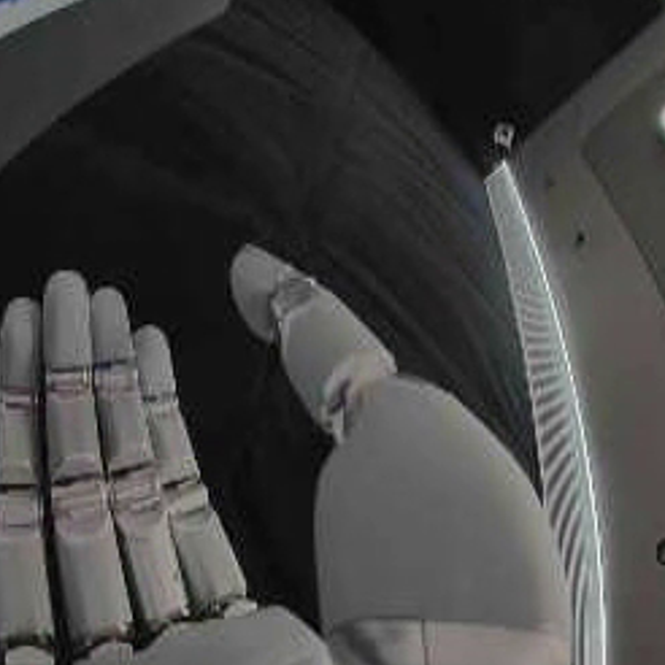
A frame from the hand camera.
- distance from camera to the spot at pixel (498, 425): 133 cm
- distance from camera to the spot at pixel (455, 74): 281 cm
- distance from camera to the spot at pixel (482, 163): 317 cm
- distance from camera to the spot at pixel (477, 47): 265 cm
